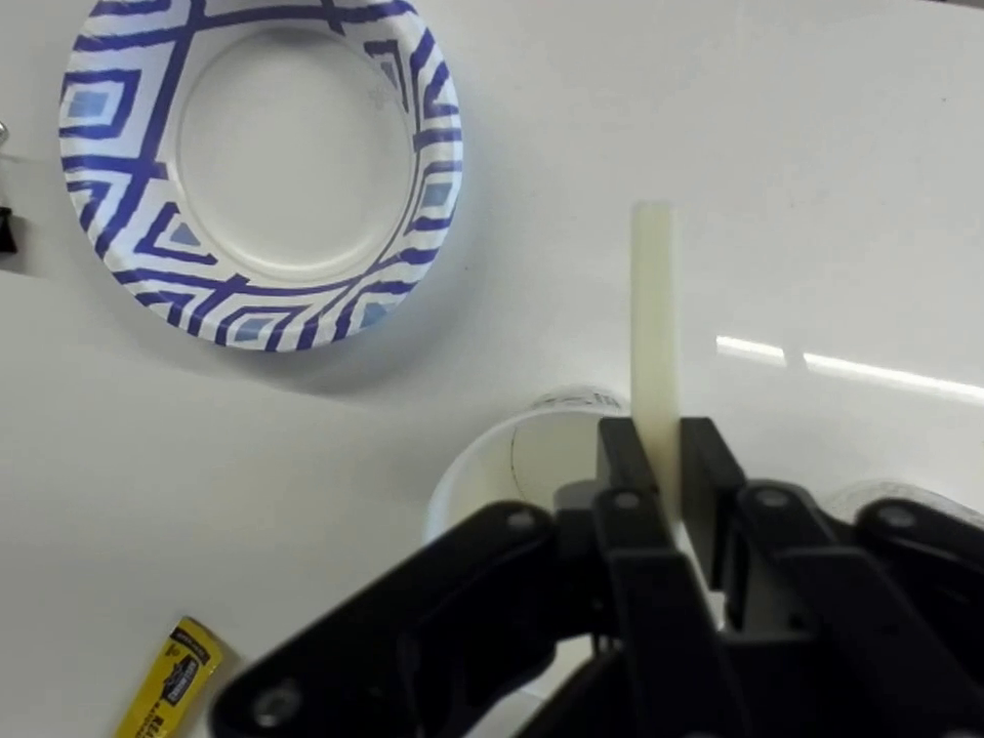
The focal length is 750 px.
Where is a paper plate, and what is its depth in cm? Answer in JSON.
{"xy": [262, 124], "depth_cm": 30.5}
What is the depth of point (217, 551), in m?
0.339
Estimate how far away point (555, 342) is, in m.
0.313
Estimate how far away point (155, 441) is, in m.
0.333
